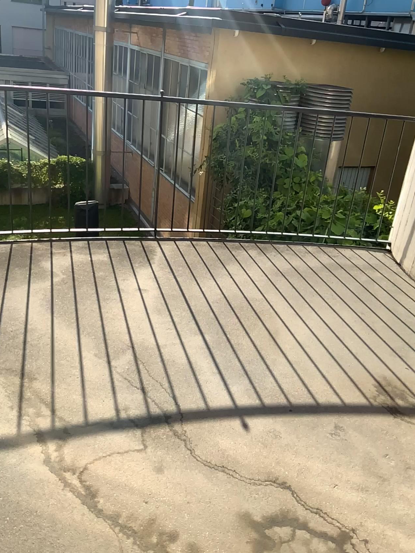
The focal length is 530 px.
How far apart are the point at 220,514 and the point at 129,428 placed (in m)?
0.51

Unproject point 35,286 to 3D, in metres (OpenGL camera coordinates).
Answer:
(-1.00, -0.06, -3.07)

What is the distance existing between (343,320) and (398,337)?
31 cm

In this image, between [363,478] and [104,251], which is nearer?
[363,478]

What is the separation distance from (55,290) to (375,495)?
1990 mm

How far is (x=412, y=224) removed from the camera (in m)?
3.72

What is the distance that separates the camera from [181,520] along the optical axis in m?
1.75

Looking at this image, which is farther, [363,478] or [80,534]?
[363,478]

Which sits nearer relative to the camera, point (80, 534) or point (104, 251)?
point (80, 534)

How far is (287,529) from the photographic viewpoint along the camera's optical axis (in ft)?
5.76

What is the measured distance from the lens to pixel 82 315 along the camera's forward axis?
9.29ft

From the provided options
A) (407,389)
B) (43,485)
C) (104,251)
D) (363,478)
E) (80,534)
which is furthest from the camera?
(104,251)

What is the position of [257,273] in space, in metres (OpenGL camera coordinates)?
(0.34, 0.02, -3.56)

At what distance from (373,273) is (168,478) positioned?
2392mm

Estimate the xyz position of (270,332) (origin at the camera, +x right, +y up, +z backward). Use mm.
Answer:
(341, -307, -2887)

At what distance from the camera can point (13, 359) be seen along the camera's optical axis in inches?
95.3

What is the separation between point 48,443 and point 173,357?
0.77 m

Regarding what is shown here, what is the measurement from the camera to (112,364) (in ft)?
8.08

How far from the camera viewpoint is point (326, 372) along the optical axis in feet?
8.54

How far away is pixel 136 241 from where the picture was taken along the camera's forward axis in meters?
3.89

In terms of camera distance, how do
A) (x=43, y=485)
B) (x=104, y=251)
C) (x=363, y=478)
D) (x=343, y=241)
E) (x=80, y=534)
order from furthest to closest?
(x=343, y=241), (x=104, y=251), (x=363, y=478), (x=43, y=485), (x=80, y=534)

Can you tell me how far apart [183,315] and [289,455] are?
3.61 ft

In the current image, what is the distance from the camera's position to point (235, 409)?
7.48ft
